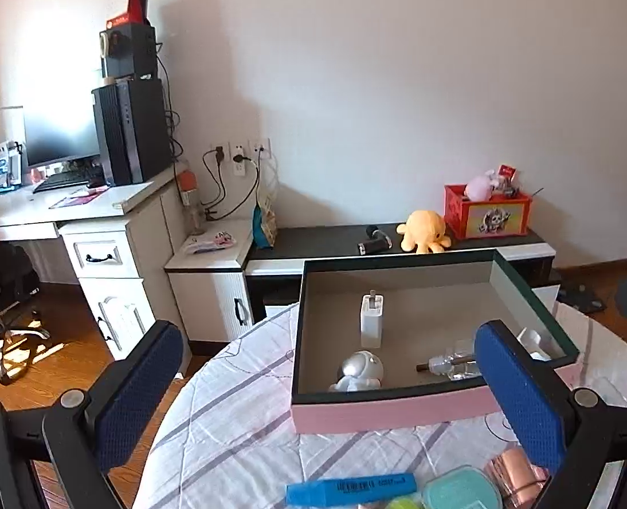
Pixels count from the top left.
Q: Determine the distance from the silver round toy at (360, 371) to the blue highlighter at (352, 489). (Unit: centimeters)
A: 11.1
Q: What depth does the camera see the silver round toy at (360, 371) at, in centimeters?
A: 31.1
Q: Estimate the camera's range to point (566, 105). (Unit: centimeters)
A: 122.3
Q: What distance is the red box at (488, 210) from the camera at, in centimeters?
A: 124.6
Q: how far away is the low black-topped cabinet at (334, 239) from the camera in this shot
(Unit: centimeters)
A: 139.0
